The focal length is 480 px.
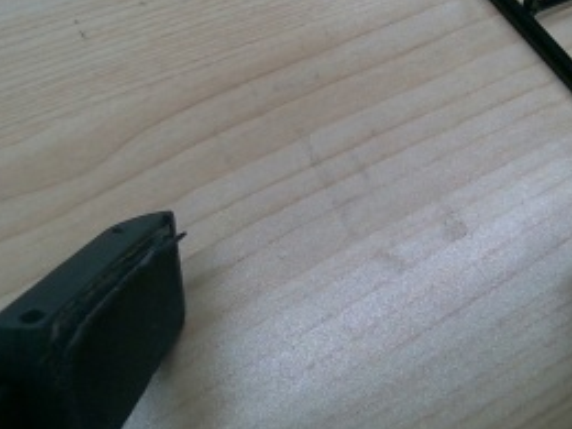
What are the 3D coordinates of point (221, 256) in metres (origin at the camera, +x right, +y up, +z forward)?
(-0.014, -0.009, 0.111)

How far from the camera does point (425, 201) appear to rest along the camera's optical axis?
0.109m

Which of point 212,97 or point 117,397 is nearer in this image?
point 117,397

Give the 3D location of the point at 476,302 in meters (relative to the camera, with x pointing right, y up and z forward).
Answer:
(0.041, -0.019, 0.098)

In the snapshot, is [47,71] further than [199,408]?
Yes

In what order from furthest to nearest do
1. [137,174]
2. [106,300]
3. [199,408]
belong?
[137,174]
[199,408]
[106,300]

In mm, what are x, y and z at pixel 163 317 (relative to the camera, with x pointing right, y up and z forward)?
(-20, -18, 85)

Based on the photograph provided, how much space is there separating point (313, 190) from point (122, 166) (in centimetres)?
4.8

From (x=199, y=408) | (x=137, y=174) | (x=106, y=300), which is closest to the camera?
(x=106, y=300)

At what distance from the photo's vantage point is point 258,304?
0.105 m

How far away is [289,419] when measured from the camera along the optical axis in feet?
0.311

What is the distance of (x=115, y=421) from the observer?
7.3 centimetres

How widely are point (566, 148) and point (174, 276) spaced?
0.311 ft

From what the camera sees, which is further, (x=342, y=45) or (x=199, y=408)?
(x=342, y=45)

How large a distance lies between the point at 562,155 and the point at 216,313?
0.293 ft

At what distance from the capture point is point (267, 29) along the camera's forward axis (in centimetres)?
13.6

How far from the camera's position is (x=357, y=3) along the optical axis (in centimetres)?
13.6

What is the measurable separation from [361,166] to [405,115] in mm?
19

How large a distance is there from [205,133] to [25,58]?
2.34 inches

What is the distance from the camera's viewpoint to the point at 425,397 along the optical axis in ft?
0.304

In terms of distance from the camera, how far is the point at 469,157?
4.41 inches

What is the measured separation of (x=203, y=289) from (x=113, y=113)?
0.055 m

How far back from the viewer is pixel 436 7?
0.434 ft
